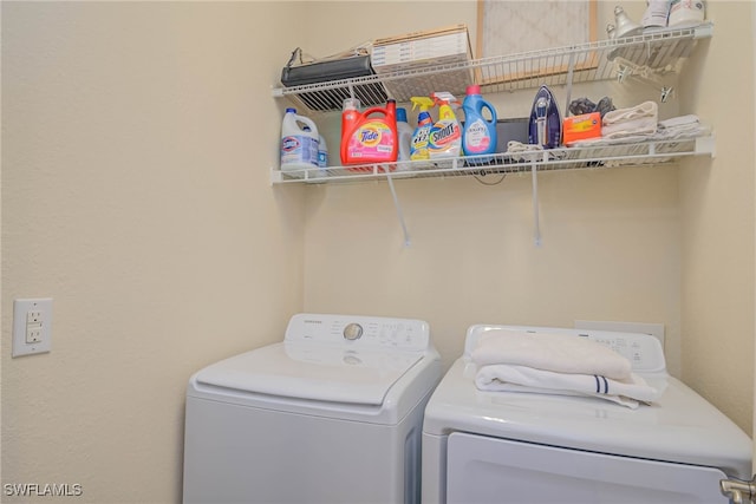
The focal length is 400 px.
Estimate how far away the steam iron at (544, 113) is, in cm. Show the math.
Opposite edges: (544, 85), (544, 149)
Real size across the view ≈ 23.4 cm
Apparent size = 149 − 85 = 64 px
Depth = focal length × real size ÷ apparent size = 400 × 23.4 ÷ 64 = 146.2 cm
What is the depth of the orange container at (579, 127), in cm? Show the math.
Opposite edges: (562, 129), (601, 129)
Real size across the view ≈ 13.9 cm
Apparent size = 601 − 562 = 39 px
Depth = focal length × real size ÷ apparent size = 400 × 13.9 ÷ 39 = 142.6 cm
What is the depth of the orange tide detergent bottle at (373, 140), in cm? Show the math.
Opposite edges: (390, 100), (390, 170)
Real size across the view ≈ 29.9 cm
Apparent size = 170 − 100 = 70 px
Depth = focal length × real size ÷ apparent size = 400 × 29.9 ÷ 70 = 170.9 cm
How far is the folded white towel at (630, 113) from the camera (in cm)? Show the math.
Opposite edges: (602, 117), (657, 112)
Real size across the view ≈ 18.5 cm
Apparent size = √((657 − 602)² + (117 − 112)²) = 55 px
Depth = focal length × real size ÷ apparent size = 400 × 18.5 ÷ 55 = 134.5 cm
